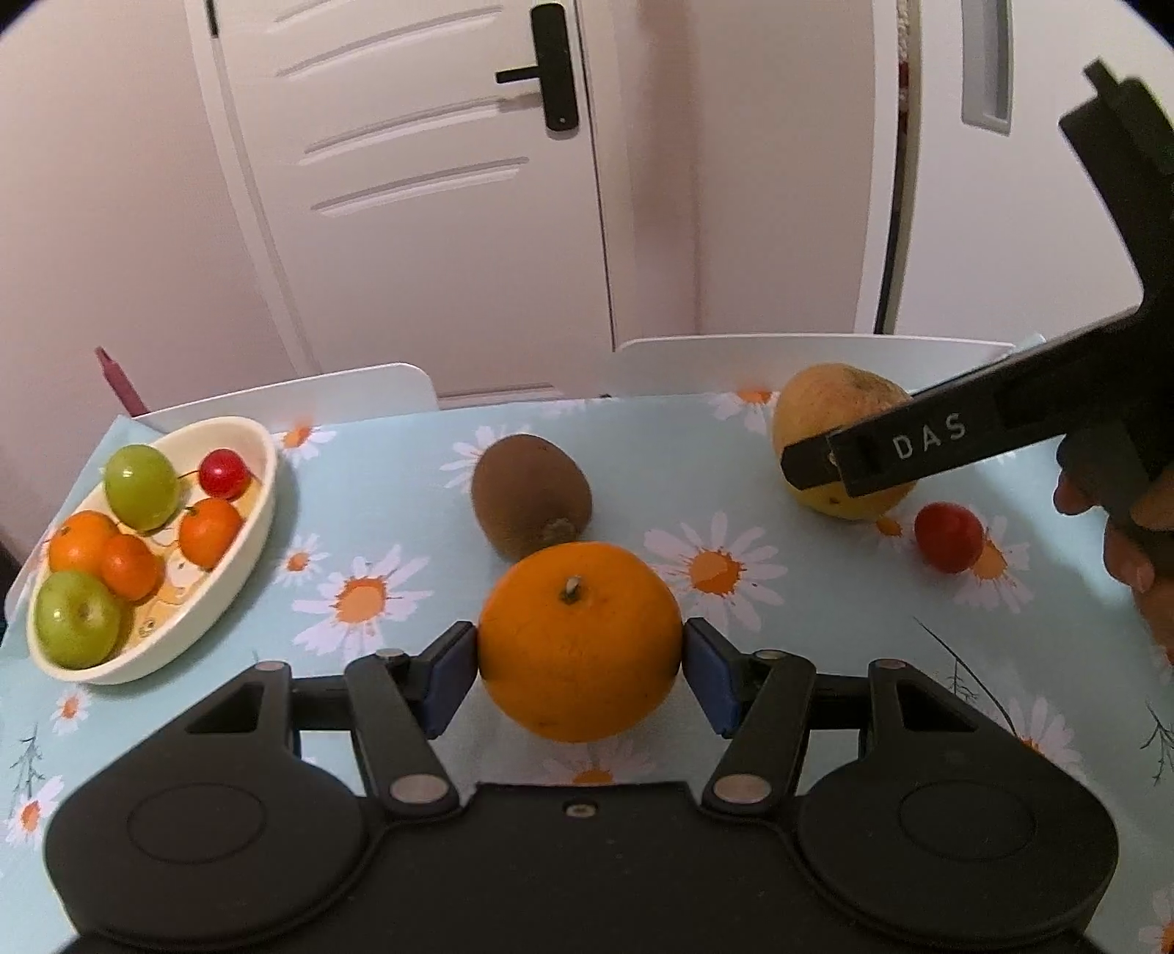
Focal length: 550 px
At a constant speed, which of the green fruit seen at [140, 481] or the orange seen at [580, 627] would the camera reach later if heading straight for it? the green fruit
Would the orange seen at [580, 627] have to shift right in the image to move horizontally toward the green fruit seen at [140, 481]? no
Putting the green fruit seen at [140, 481] into the spot the orange seen at [580, 627] currently occupies means moving it which way in the image, right or left? right
